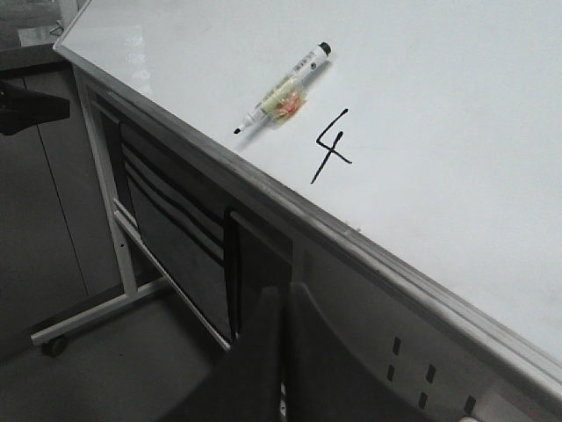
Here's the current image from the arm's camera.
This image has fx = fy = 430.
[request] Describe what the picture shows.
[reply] A whiteboard surface on a wheeled metal frame has a black-tipped marker and a small shiny reddish-yellow item lying on it, next to a handwritten black number 4.
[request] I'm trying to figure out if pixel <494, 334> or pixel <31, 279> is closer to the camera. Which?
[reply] Pixel <494, 334>.
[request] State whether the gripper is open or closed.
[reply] It looks closed.
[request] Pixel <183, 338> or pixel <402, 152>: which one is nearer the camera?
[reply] Pixel <402, 152>.
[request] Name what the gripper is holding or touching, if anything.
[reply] Nothing that can be seen.
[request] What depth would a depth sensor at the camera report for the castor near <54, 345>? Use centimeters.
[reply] 126.3 centimeters.
